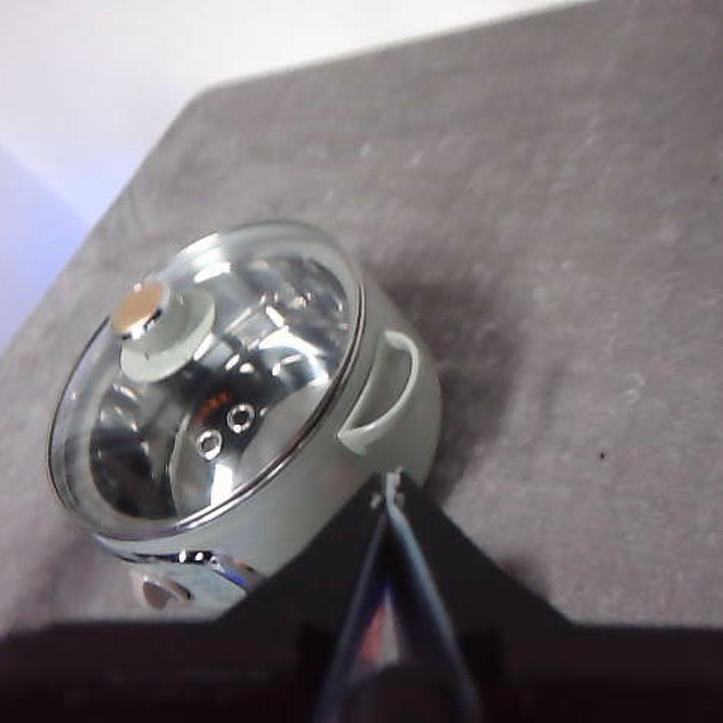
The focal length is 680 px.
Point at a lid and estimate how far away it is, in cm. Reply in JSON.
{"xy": [216, 365], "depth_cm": 52.1}
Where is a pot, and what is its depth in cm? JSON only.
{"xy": [255, 377], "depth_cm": 54.2}
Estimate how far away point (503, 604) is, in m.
0.083
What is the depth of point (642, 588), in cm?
37.2
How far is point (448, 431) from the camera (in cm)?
48.9
